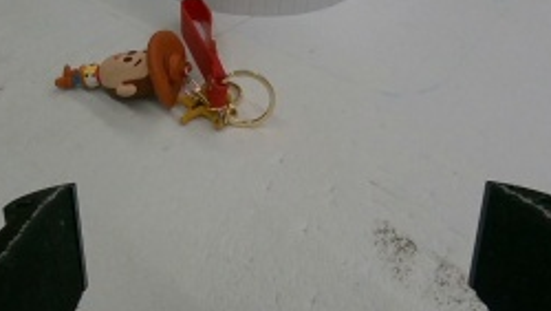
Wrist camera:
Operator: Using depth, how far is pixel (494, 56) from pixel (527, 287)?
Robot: I get 251 millimeters.
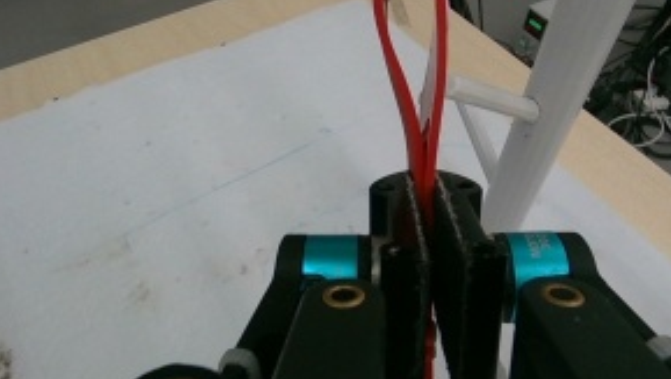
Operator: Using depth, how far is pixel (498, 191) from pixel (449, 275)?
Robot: I get 130 millimeters.
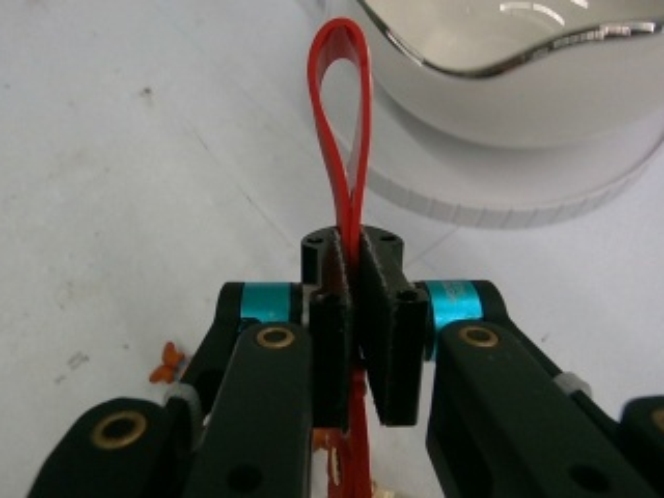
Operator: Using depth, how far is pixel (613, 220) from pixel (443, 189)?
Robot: I get 72 millimeters.
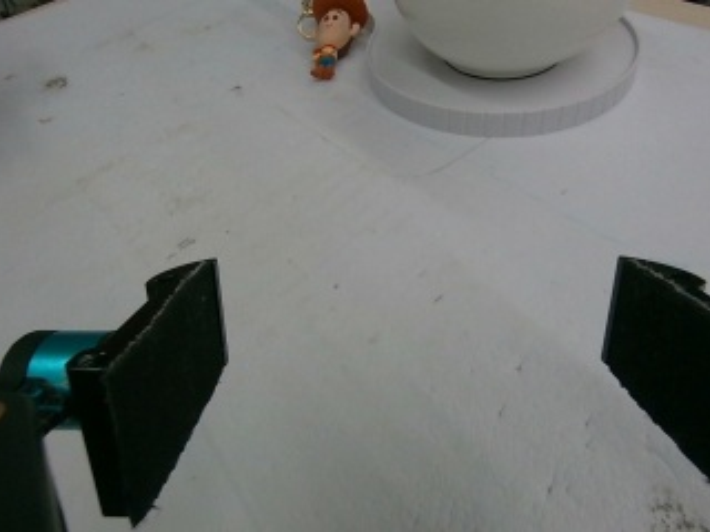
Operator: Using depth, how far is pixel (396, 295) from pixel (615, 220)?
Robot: I get 105 millimeters.
